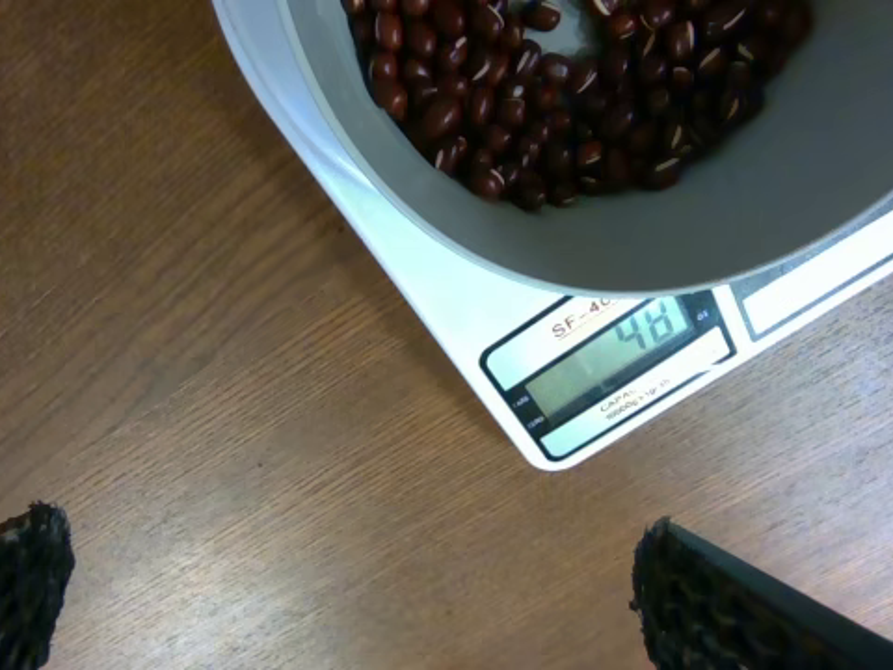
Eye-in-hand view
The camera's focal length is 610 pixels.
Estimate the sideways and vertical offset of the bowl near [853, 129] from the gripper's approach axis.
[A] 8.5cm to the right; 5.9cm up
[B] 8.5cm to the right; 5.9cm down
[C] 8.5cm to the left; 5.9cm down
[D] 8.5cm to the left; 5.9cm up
A
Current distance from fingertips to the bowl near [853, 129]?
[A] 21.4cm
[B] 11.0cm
B
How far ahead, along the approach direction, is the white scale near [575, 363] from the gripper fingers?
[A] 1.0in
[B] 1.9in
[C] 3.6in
C
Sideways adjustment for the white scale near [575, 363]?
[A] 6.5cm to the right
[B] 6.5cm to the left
A
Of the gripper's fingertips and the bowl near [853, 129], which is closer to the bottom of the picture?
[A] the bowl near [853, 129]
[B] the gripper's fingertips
B
